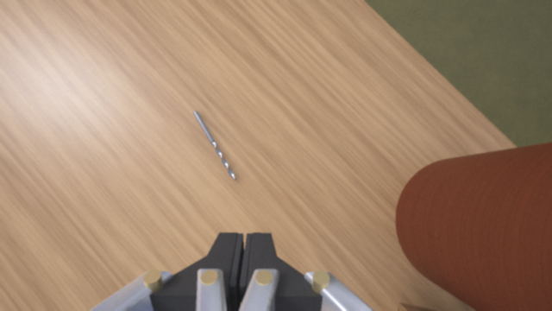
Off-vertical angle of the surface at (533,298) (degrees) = 0
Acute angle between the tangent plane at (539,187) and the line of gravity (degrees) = 0
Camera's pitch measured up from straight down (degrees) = 6
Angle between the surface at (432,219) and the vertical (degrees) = 0
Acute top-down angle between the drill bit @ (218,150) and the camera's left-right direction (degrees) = 59
